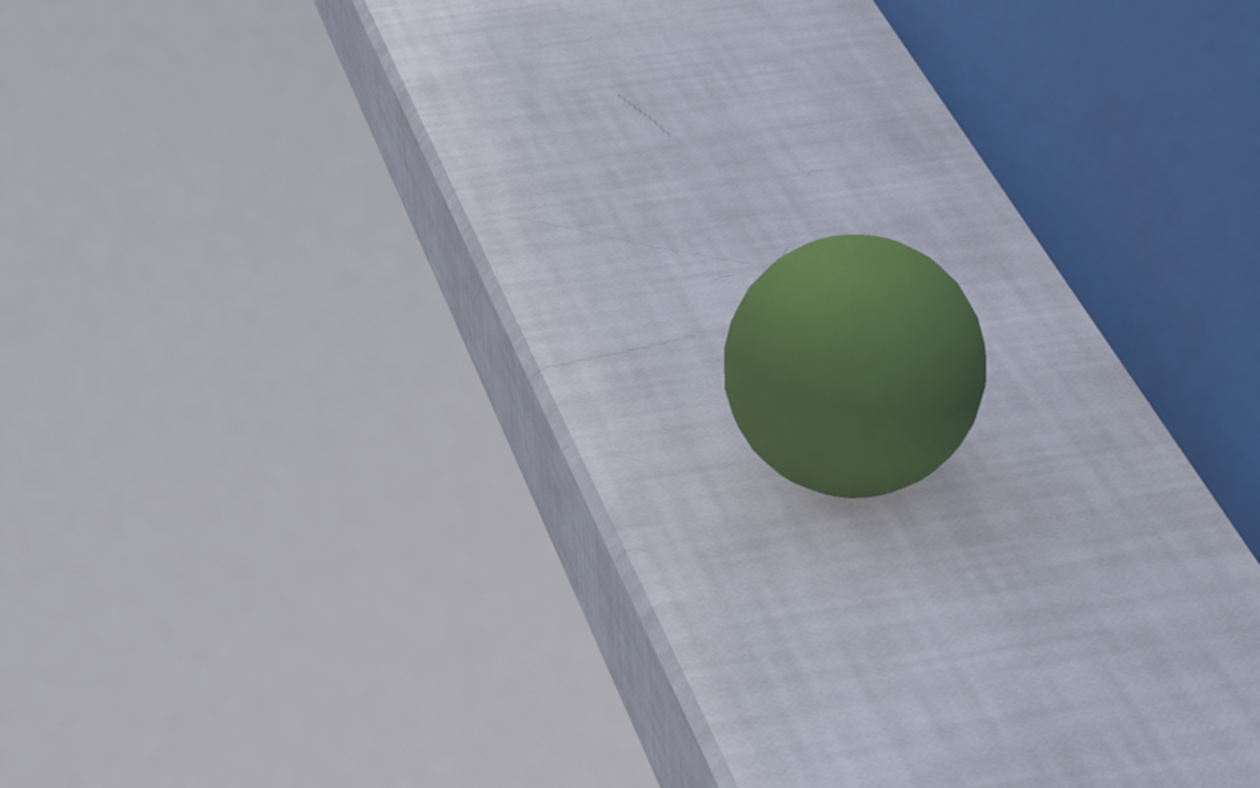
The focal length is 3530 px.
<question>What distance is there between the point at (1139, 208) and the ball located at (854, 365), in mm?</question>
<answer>Looks like 71 mm.</answer>
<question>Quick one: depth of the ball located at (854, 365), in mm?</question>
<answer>About 554 mm from the camera.</answer>
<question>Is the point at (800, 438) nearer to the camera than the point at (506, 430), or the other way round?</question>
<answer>That's the point at (800, 438).</answer>
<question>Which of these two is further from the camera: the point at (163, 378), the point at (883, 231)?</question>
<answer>The point at (163, 378) lies farther out.</answer>
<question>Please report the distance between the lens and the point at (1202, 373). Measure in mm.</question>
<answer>Looks like 574 mm.</answer>
